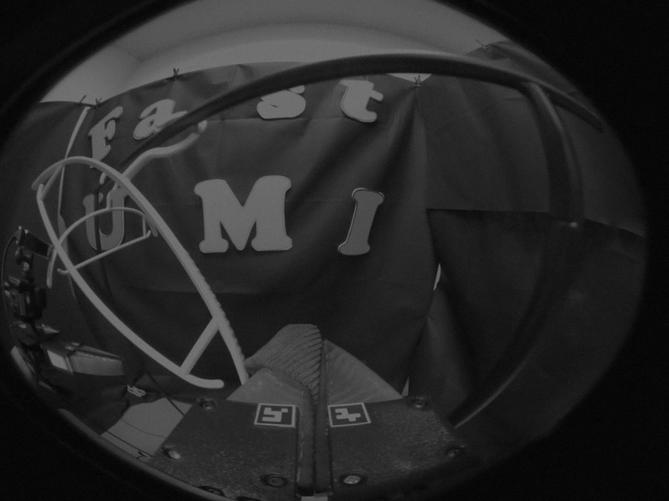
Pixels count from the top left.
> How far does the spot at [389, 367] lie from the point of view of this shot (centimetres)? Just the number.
113.0
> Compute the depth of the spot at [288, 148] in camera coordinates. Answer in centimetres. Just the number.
74.0
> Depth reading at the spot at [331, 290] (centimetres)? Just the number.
93.6
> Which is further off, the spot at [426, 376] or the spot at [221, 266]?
spot at [426, 376]
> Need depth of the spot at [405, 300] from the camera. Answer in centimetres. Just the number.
102.0
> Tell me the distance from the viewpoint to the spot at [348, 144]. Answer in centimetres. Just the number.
79.0
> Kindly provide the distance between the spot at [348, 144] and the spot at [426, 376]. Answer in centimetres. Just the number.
131.7
